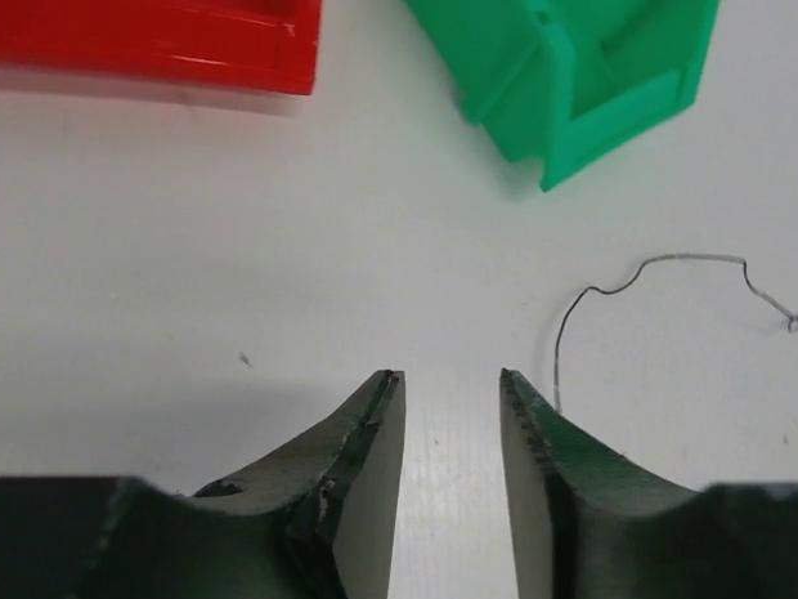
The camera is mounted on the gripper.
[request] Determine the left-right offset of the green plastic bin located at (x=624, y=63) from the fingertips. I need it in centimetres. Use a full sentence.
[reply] Measured sideways from the fingers, the position of the green plastic bin located at (x=624, y=63) is 9.8cm to the right.
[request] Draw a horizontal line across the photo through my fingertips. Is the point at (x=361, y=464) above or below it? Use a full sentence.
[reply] The point at (x=361, y=464) appears below the fingertips in the photo.
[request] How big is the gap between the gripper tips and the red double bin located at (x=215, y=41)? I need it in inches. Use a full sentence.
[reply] The gap from the gripper tips to the red double bin located at (x=215, y=41) is around 6.5in.
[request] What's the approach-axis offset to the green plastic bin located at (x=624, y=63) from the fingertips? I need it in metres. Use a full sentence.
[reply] The fingertips would draw level with the green plastic bin located at (x=624, y=63) after a forward move of 0.238m.
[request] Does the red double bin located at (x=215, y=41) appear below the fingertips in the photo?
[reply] No.
